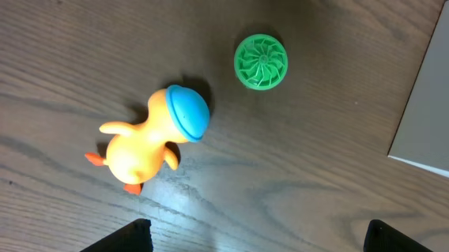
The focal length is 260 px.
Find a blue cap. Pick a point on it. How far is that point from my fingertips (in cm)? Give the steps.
Where the fingertips would meet: at (252, 233), depth ≈ 9.5 cm
Blue cap: at (188, 110), depth ≈ 21.6 cm
Forward = object depth − fingertip depth = 21.6 − 9.5 = 12.1 cm
Right of the fingertips ≈ -5.5 cm
Down from the fingertips ≈ -6.1 cm
Distance = √(forward² + right² + down²) = √(12.1² + (-5.5)² + (-6.1)²) = 14.6 cm
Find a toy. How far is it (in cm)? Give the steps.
Location: (176, 122)
Edges: (109, 167), (205, 102)
Apparent size = √((205 − 109)² + (167 − 102)²) = 116 px
Physical size ≈ 9.9 cm
Depth = focal length × physical size ÷ apparent size = 260 × 9.9 ÷ 116 = 22.2 cm
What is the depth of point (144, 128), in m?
0.225
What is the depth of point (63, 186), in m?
0.253
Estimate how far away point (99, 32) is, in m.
0.241
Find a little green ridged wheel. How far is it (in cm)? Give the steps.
Location: (261, 60)
Edges: (260, 34), (260, 89)
Apparent size = 89 − 34 = 55 px
Physical size ≈ 5.1 cm
Depth = focal length × physical size ÷ apparent size = 260 × 5.1 ÷ 55 = 24.1 cm
